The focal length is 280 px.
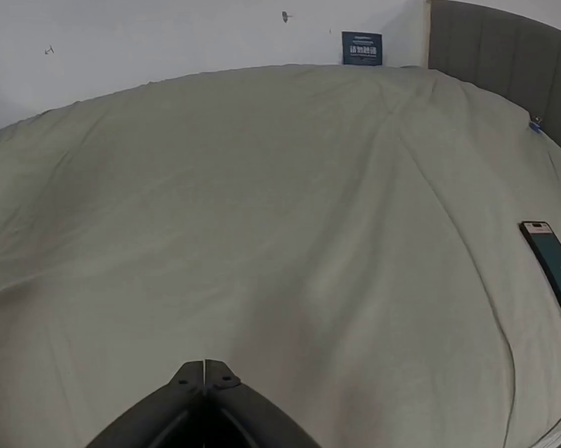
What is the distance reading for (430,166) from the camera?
397mm

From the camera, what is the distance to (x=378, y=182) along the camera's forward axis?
0.36 metres

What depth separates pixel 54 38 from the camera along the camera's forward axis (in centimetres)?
76.0

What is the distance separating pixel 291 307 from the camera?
23.1 cm

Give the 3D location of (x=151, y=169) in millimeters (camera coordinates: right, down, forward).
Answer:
(-192, -86, 394)

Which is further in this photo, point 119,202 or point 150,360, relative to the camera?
point 119,202

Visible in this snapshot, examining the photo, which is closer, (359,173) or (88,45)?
(359,173)

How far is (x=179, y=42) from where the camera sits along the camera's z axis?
3.023 ft

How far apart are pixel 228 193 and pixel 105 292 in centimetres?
18.5

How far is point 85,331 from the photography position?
196 millimetres

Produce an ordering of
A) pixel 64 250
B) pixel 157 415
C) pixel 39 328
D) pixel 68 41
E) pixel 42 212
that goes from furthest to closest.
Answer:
pixel 68 41 → pixel 42 212 → pixel 64 250 → pixel 39 328 → pixel 157 415

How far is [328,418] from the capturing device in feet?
0.55

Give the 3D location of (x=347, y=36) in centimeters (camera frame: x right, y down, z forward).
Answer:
(31.6, -74.9, 99.6)

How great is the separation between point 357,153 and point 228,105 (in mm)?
330

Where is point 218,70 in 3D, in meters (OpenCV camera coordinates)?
(-0.215, -0.623, 1.025)

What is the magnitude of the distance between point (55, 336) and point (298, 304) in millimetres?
225

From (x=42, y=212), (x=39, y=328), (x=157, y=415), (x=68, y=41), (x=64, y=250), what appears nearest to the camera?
(x=157, y=415)

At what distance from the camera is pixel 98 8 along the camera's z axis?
0.74m

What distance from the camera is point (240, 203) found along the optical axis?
0.33 meters

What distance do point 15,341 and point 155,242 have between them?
186mm

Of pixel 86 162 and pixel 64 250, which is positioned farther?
pixel 86 162

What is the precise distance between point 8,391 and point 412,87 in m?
0.99

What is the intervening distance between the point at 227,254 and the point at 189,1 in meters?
1.06
